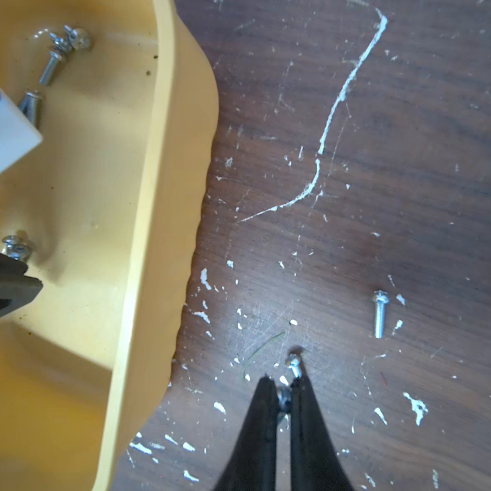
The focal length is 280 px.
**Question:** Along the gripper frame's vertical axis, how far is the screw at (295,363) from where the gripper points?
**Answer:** 0.042 m down

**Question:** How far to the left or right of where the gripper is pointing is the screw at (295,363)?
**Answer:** 0.009 m to the right

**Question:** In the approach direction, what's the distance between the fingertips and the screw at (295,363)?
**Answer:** 0.050 m

